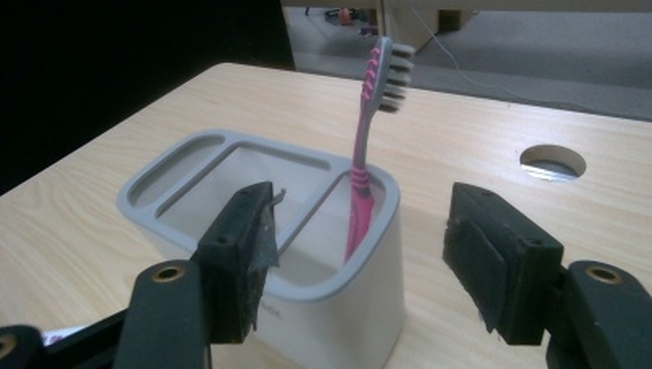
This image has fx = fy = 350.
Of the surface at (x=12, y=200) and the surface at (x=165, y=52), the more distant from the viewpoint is the surface at (x=165, y=52).
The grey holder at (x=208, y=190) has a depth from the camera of 20.6 centimeters.
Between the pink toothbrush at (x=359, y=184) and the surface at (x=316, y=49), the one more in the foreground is the pink toothbrush at (x=359, y=184).
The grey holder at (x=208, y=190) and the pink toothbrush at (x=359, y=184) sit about 9.4 centimeters from each other.
